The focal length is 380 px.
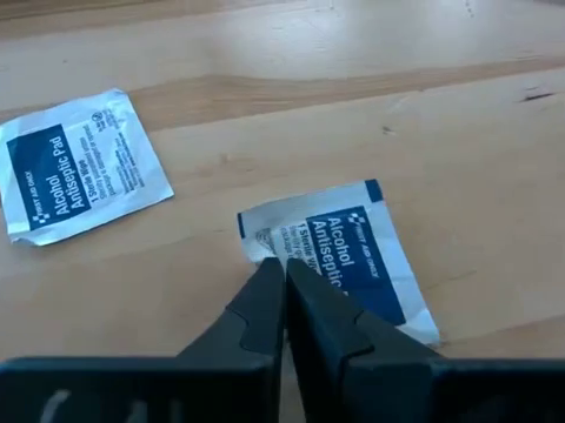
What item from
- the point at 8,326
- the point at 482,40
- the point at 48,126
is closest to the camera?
the point at 8,326

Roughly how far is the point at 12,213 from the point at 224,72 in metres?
0.08

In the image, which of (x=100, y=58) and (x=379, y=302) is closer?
(x=379, y=302)

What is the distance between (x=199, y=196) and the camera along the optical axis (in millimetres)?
116

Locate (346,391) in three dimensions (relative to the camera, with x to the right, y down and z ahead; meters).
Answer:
(0.010, 0.028, 0.060)

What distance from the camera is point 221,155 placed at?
12.2 cm

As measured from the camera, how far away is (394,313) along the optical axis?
105 mm

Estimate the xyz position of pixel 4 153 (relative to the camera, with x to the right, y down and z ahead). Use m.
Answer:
(-0.091, -0.019, 0.117)

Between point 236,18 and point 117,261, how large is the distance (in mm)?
104

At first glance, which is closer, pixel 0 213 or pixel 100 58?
pixel 0 213

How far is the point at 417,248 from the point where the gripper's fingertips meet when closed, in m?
0.04

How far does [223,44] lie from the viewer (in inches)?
5.62

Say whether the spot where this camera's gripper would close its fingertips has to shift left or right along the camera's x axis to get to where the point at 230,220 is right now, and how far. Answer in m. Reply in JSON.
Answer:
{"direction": "left", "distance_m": 0.017}

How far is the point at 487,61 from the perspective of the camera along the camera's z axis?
14.7 cm

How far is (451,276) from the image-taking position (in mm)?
112

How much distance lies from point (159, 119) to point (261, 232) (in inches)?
2.11

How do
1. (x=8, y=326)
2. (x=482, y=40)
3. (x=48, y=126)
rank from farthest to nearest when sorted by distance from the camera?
(x=482, y=40) > (x=48, y=126) > (x=8, y=326)

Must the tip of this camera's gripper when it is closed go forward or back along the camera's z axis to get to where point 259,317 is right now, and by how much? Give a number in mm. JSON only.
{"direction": "back", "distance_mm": 40}

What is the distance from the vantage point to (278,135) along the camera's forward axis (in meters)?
0.13

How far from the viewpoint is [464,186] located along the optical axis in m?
0.12

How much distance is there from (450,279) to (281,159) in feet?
0.20

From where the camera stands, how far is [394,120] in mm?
133

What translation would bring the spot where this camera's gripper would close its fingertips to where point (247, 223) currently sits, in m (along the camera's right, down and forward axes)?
(-0.012, -0.017, 0.003)

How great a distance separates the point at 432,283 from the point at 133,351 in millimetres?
84

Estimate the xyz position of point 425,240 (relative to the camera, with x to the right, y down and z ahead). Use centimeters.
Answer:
(4.2, 0.9, 11.6)

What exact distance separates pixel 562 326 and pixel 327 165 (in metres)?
0.08

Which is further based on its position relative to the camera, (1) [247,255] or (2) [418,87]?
(2) [418,87]
